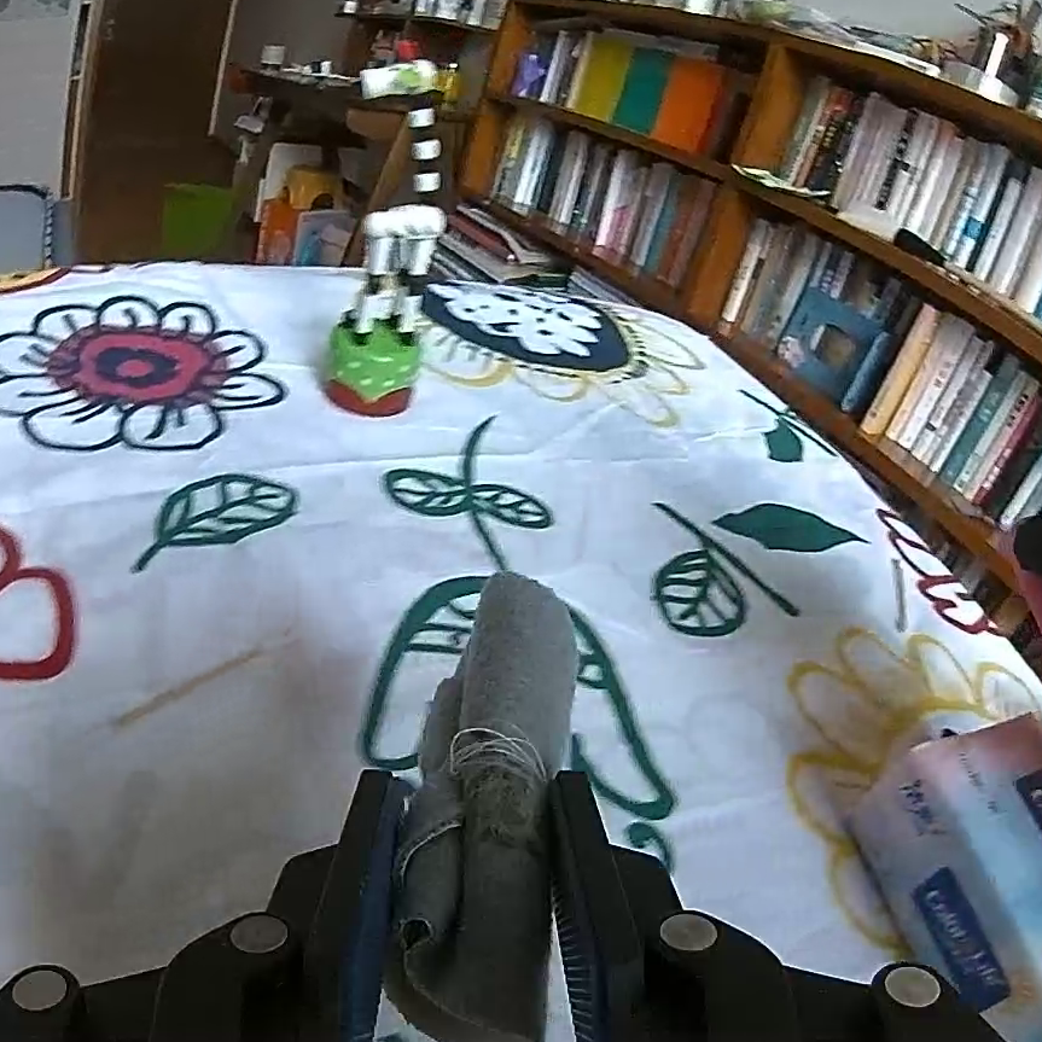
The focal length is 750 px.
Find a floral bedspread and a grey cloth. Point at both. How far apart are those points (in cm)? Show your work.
Floral bedspread: pixel (36, 611), depth ≈ 20.4 cm
Grey cloth: pixel (472, 856), depth ≈ 10.7 cm
Difference across the image ≈ 14.2 cm
Depth difference = 20.4 − 10.7 = 9.7 cm
Straight-line distance = √(difference across the image² + depth difference²) = √(14.2² + 9.7²) = 17.2 cm
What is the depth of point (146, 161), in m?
3.19
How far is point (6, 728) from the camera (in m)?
0.17
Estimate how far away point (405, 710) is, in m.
0.22
